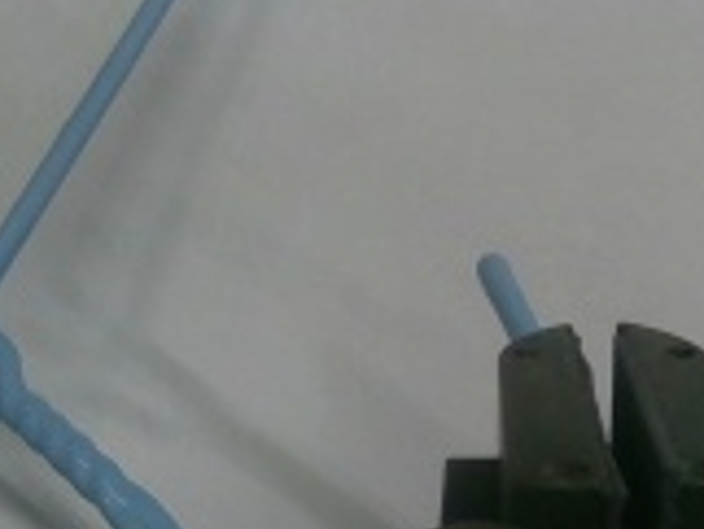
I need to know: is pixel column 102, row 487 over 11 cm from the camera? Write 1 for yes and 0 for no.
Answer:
1
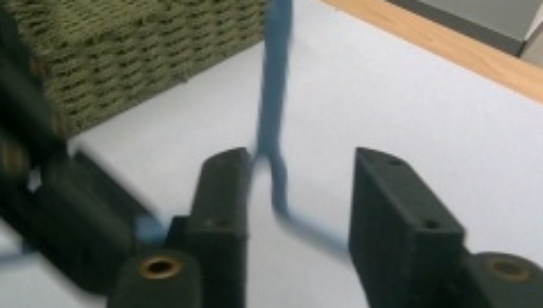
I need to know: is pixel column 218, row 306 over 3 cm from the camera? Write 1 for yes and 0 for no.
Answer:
1
